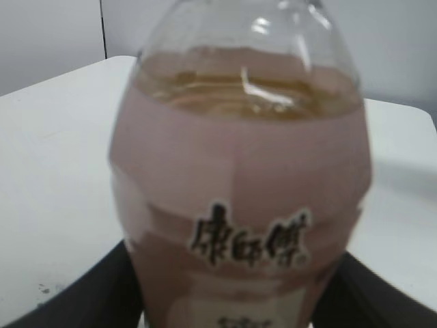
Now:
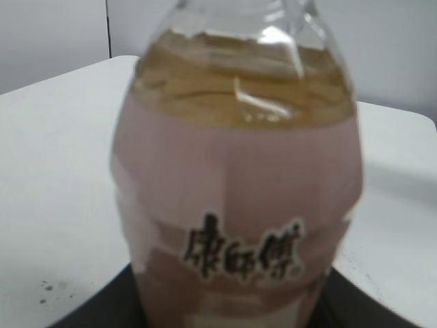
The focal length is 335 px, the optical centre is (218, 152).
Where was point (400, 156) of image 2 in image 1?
[400, 150]
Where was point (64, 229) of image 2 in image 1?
[61, 231]
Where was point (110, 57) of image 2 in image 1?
[106, 57]
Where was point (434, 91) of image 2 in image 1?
[433, 85]
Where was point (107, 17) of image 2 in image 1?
[102, 18]
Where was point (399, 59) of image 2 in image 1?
[397, 54]
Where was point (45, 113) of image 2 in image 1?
[41, 114]
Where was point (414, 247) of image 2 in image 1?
[416, 241]
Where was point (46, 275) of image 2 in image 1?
[43, 277]
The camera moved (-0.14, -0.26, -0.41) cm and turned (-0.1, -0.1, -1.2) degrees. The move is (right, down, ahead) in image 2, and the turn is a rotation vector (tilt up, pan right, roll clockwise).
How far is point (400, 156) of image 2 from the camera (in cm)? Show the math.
Match in image 1: (400, 150)
Lens distortion: small
With the camera's turn undone = (400, 150) rotated by (0.1, 0.1, 1.2) degrees = (401, 153)
Disparity in y = 153 − 156 = -3 px, too small to triangulate
Depth ≈ 43.0 cm
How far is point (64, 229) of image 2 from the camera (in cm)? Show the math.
Match in image 1: (61, 231)
Lens distortion: small
With the camera's turn undone = (61, 231) rotated by (0.1, 0.1, 1.2) degrees = (60, 227)
Disparity in x = 60 − 64 = -4 px, too small to triangulate
Depth ≈ 28.8 cm
